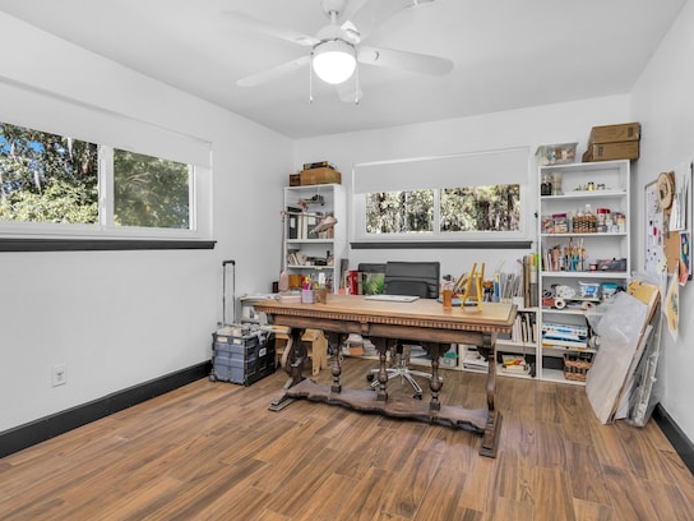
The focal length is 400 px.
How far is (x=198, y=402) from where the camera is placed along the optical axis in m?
3.03

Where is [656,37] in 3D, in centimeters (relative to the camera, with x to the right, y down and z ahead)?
(199, -143, 261)

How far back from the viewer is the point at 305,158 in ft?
16.3

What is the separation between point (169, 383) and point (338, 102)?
2.87 metres

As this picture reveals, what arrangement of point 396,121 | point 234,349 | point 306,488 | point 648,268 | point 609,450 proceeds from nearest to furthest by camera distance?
point 306,488, point 609,450, point 648,268, point 234,349, point 396,121

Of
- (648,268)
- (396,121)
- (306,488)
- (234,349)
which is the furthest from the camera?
(396,121)

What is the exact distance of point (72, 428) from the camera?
255 centimetres

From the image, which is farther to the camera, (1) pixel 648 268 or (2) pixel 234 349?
(2) pixel 234 349

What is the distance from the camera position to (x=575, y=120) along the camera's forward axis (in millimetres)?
3764

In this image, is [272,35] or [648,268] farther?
[648,268]

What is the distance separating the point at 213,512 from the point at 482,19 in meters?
2.94

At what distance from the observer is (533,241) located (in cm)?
390

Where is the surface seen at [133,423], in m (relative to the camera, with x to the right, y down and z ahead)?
(-1.44, 1.09, 2.67)

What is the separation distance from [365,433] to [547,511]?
108 centimetres

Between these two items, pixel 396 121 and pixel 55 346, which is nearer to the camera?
pixel 55 346

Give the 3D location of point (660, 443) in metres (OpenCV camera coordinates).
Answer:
(1.86, 1.09, 2.41)

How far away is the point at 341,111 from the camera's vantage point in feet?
13.0

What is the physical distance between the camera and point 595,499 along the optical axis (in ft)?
6.12

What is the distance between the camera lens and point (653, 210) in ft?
9.31

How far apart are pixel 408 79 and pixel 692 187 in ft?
6.52

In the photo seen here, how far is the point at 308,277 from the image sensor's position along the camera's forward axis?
4513mm

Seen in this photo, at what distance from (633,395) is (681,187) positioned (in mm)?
1391

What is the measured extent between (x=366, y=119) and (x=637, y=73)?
2.30 m
